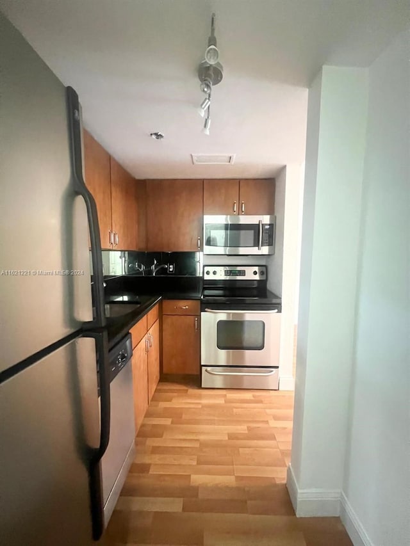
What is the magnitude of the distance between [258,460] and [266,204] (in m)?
2.29

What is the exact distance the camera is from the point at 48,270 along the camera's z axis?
1.98 ft

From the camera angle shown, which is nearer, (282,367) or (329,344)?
(329,344)

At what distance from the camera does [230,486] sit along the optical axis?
4.60ft

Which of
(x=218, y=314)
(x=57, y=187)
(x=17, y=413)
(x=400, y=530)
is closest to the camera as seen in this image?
(x=17, y=413)

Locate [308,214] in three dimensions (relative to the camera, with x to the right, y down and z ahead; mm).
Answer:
(526, -299, 1218)

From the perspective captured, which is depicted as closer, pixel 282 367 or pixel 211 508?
pixel 211 508

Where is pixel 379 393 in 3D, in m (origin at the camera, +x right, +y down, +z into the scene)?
(0.72, 0.50, 0.99)

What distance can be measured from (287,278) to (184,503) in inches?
72.6

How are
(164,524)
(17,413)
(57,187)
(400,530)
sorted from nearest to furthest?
1. (17,413)
2. (57,187)
3. (400,530)
4. (164,524)

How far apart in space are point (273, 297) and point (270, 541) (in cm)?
169

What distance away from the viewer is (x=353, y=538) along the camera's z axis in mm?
1125

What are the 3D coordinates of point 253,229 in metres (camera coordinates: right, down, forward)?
(0.52, -0.47, 2.56)

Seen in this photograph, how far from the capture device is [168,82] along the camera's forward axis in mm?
1155

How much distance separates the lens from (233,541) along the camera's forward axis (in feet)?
3.74

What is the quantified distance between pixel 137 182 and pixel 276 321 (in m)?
2.13

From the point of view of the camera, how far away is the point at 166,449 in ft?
5.50

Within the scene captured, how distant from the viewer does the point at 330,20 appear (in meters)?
0.85

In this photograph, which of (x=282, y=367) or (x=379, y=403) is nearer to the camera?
(x=379, y=403)

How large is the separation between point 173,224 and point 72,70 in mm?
1731

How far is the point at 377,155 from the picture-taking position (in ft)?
3.33

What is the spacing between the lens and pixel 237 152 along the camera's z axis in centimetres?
195

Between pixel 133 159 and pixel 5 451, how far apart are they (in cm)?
212
